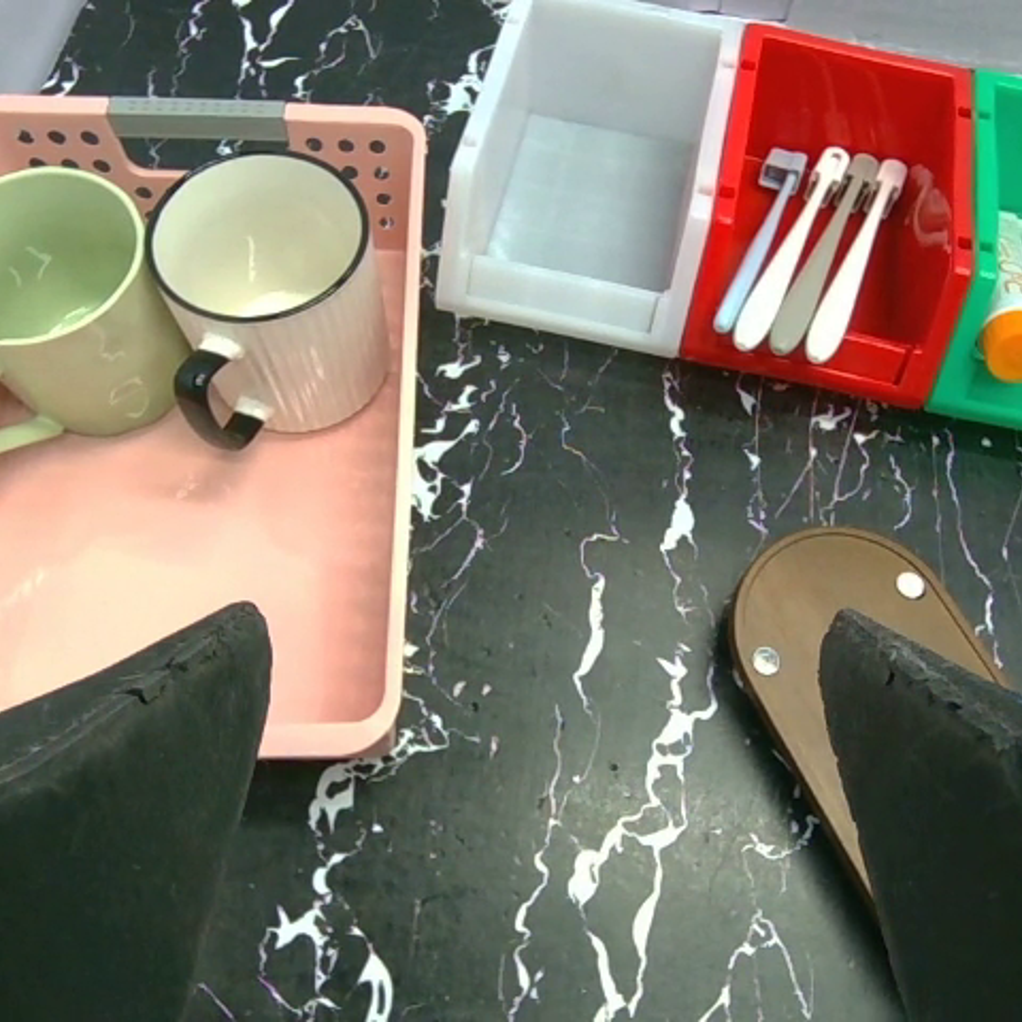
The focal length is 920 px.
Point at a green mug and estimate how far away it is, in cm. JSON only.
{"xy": [39, 286], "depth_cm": 40.6}
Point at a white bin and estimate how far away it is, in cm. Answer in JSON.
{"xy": [578, 218], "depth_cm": 50.5}
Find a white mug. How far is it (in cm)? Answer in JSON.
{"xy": [265, 271], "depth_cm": 40.4}
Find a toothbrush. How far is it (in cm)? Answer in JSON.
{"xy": [842, 292], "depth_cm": 43.8}
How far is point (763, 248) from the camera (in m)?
0.446
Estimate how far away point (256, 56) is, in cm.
54.9
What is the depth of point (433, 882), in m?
0.359
